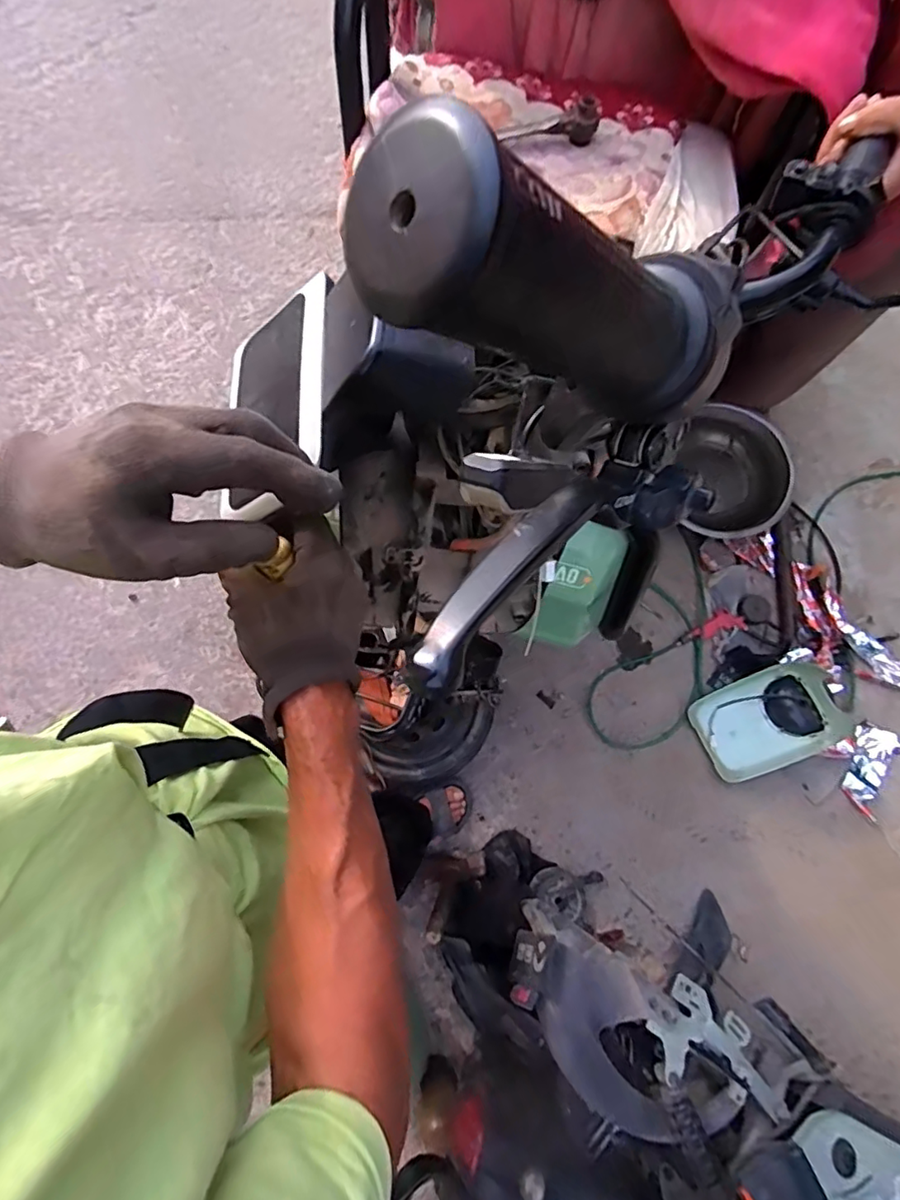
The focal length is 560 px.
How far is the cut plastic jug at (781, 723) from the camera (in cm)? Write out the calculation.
Edge pixels: (704, 752), (832, 697)
Actual size ≈ 32.1 cm
Apparent size = √((832 - 704)² + (752 - 697)²) = 139 px
Depth = focal length × actual size / apparent size = 560 × 32.1 / 139 = 129.3 cm
